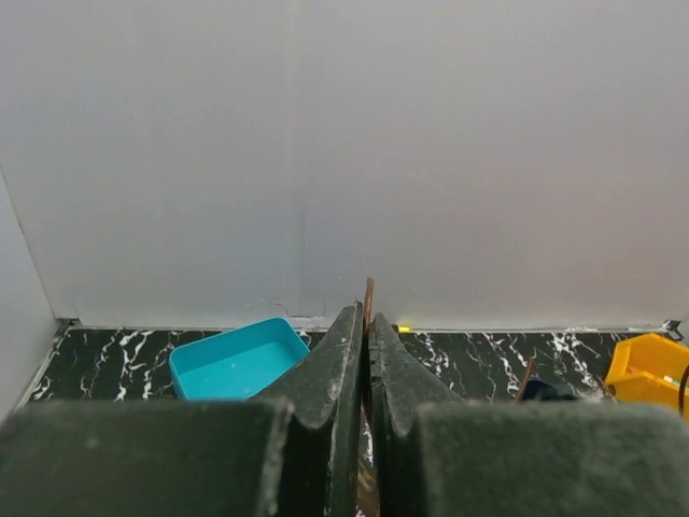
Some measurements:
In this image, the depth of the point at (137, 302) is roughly 79.3 cm.
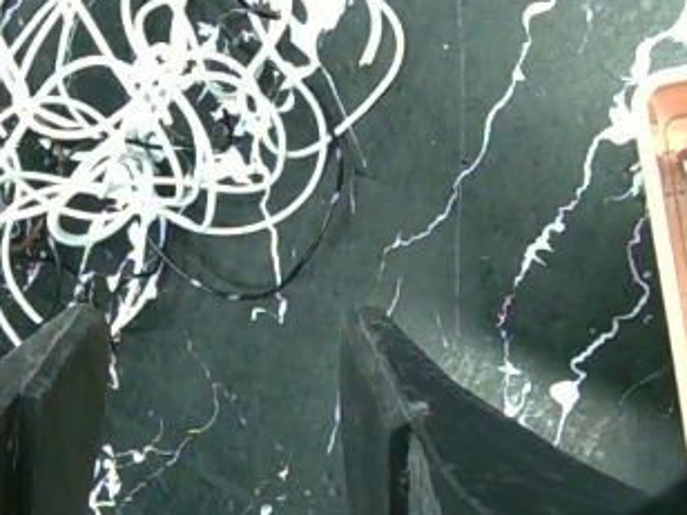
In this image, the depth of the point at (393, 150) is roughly 26.4 cm.
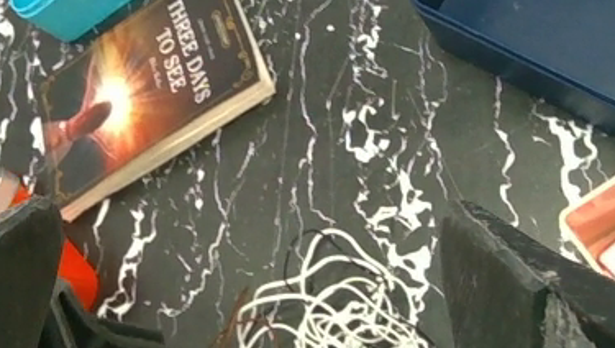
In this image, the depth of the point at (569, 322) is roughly 8.7 cm.
